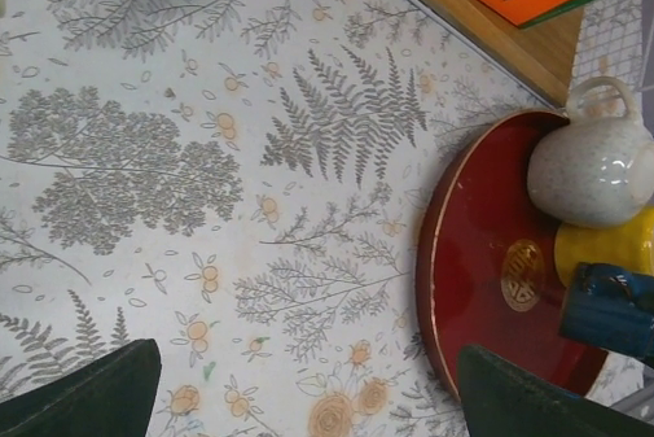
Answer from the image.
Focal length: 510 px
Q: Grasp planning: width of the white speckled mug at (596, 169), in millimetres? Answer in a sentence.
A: Edge to edge, the white speckled mug at (596, 169) spans 95 mm.
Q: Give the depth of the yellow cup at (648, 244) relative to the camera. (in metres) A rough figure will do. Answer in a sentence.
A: The yellow cup at (648, 244) lies at roughly 0.45 m from the camera.
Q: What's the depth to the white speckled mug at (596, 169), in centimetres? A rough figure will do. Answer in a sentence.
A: The z-distance from the camera to the white speckled mug at (596, 169) is 42 cm.
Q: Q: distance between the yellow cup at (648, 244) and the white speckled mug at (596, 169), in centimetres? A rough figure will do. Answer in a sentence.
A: The yellow cup at (648, 244) and the white speckled mug at (596, 169) sit about 9 cm from each other.
